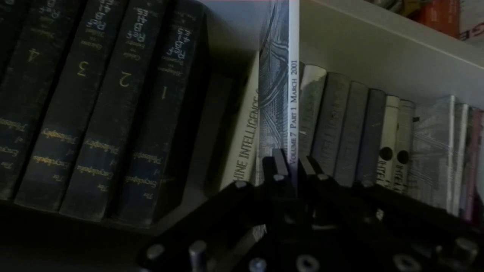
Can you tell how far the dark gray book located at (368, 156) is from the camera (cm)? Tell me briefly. 42.0 centimeters from the camera.
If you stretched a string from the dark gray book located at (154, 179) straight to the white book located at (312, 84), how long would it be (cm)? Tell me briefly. Roughly 27.4 centimeters in a straight line.
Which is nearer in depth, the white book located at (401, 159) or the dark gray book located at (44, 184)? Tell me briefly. The dark gray book is nearer.
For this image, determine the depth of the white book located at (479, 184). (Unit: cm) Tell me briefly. About 38.1 centimeters from the camera.
